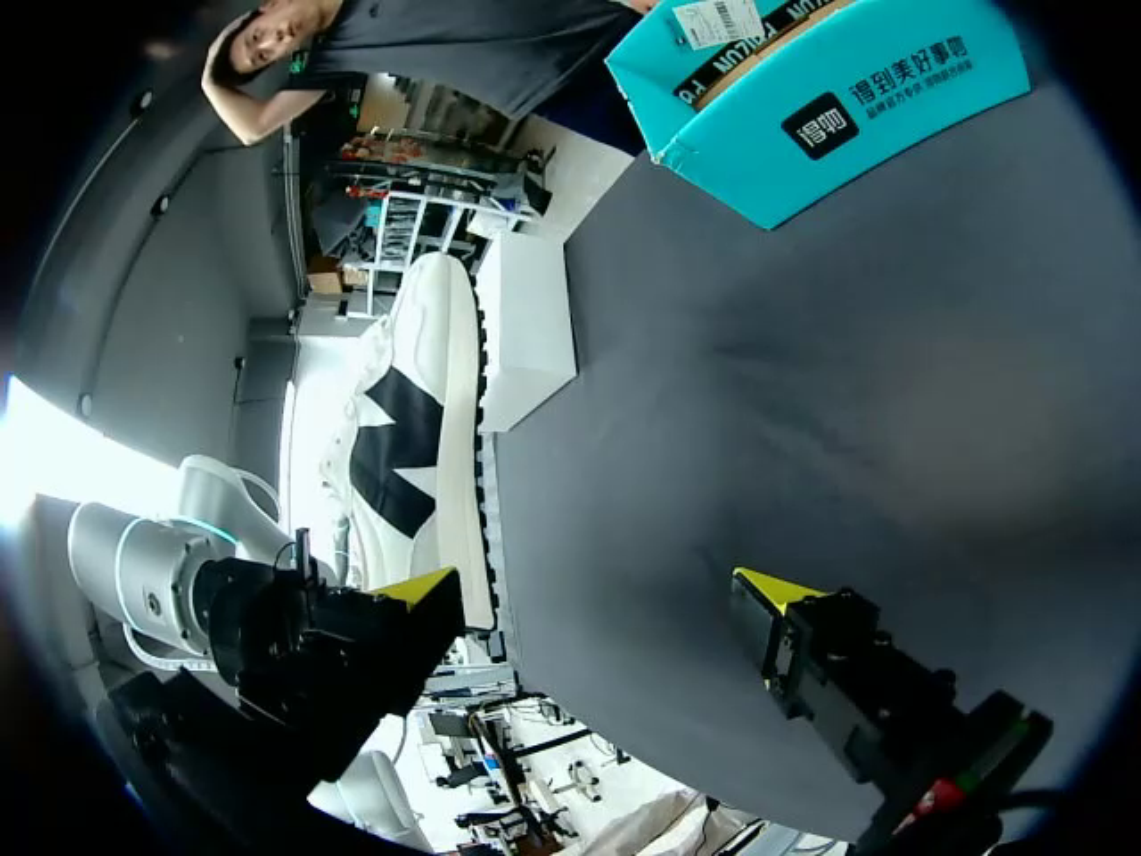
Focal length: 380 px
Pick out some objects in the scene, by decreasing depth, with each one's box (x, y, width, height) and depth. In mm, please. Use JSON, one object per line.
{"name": "brown cardboard box", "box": [307, 257, 37, 37], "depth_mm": 3415}
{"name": "white metal rack", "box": [360, 191, 173, 126], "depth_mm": 3147}
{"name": "white box", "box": [476, 232, 102, 201], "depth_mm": 617}
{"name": "white sneaker", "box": [321, 253, 175, 377], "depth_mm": 202}

